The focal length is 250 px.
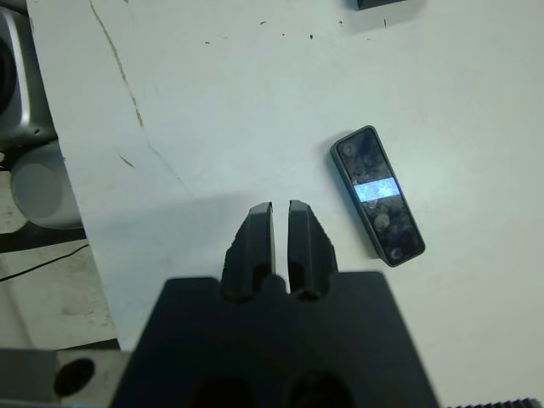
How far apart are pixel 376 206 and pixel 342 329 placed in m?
0.125

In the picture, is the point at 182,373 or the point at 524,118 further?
the point at 524,118

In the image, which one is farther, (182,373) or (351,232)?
(351,232)

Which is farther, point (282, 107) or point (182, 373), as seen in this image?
point (282, 107)

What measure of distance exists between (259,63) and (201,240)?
121 millimetres

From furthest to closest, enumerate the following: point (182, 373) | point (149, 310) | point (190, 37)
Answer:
point (149, 310)
point (190, 37)
point (182, 373)

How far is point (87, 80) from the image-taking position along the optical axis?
0.156m

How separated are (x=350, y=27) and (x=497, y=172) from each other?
0.463 ft

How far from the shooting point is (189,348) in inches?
1.92

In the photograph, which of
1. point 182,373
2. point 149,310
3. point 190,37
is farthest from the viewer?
point 149,310

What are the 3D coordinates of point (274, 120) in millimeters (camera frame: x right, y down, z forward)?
(-4, -64, 164)

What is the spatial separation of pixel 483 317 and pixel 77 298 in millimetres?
971

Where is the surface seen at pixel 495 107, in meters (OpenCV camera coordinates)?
(0.146, -0.075, 0.168)

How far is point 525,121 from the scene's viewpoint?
171mm

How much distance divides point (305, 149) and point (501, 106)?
13.7 cm

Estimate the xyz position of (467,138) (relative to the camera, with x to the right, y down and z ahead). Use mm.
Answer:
(127, -55, 171)

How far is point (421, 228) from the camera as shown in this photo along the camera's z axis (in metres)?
0.180

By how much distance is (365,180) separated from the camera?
15.9 cm

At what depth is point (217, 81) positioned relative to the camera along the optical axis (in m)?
0.159

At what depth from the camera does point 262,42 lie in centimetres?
15.5

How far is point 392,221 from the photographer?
0.539 ft

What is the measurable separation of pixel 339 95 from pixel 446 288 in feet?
0.524

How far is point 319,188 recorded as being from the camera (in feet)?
0.565
